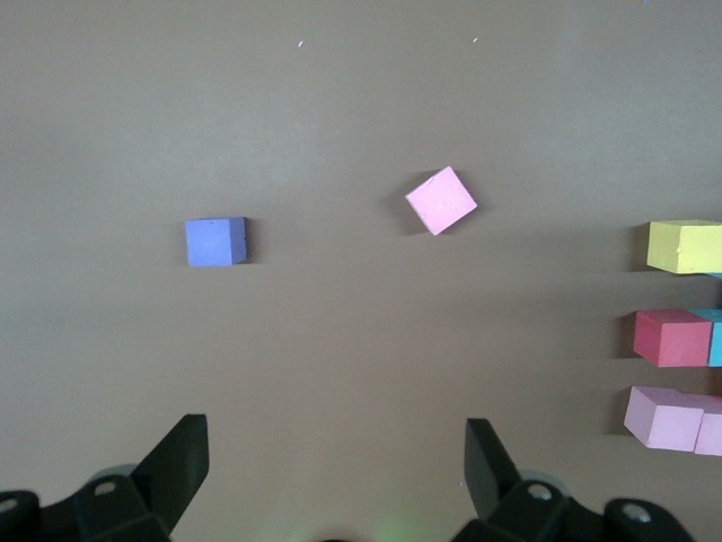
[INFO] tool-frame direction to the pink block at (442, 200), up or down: up
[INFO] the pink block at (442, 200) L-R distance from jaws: right by 10.4 centimeters
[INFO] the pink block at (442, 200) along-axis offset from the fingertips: 37.6 centimeters
